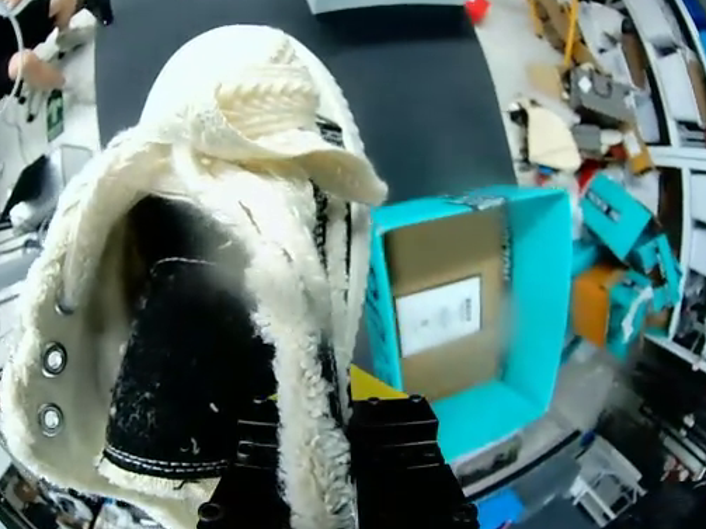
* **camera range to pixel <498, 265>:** 49 cm
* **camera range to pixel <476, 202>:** 31 cm
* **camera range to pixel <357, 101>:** 39 cm
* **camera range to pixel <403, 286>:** 47 cm
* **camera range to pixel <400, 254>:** 46 cm
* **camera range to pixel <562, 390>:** 148 cm
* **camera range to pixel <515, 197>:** 30 cm
